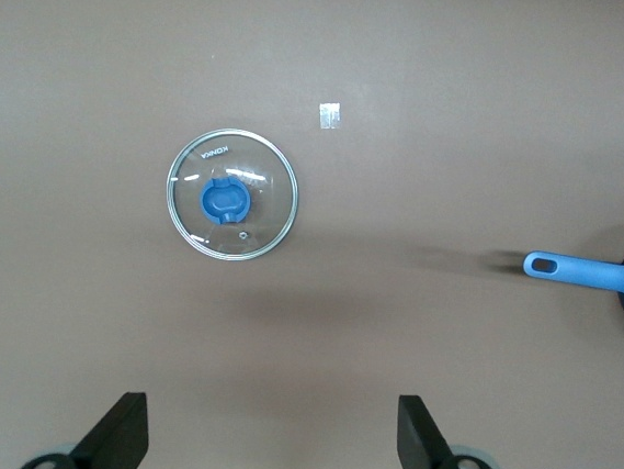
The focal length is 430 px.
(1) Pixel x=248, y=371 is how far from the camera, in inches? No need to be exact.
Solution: 24 in
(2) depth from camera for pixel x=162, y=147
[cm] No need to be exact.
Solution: 55 cm
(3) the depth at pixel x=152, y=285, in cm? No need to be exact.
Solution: 58 cm
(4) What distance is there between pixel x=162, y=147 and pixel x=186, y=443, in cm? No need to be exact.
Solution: 43 cm
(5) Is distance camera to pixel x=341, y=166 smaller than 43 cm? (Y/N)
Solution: N
